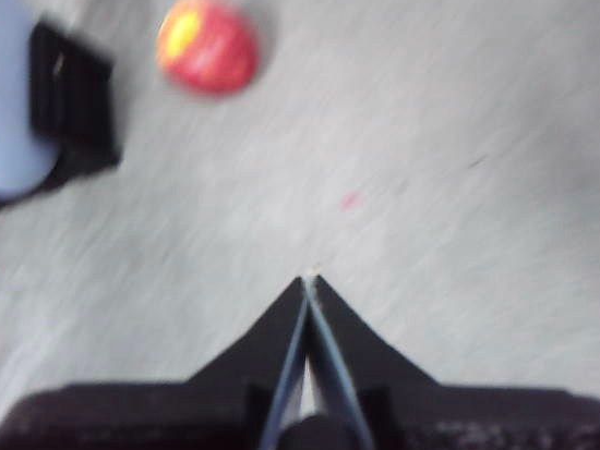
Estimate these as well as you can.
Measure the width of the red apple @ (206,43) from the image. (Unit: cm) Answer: 7.8 centimetres
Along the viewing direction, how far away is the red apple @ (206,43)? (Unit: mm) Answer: 358 millimetres
